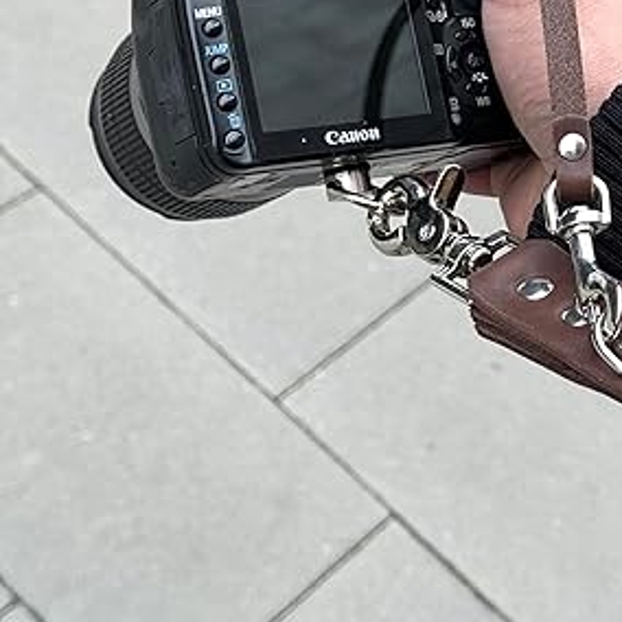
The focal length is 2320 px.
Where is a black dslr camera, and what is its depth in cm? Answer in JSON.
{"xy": [296, 38], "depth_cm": 75.7}
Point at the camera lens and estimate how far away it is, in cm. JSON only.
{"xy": [136, 150], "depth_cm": 80.1}
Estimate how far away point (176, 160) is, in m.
0.753
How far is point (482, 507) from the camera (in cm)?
107.9
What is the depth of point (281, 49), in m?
0.754
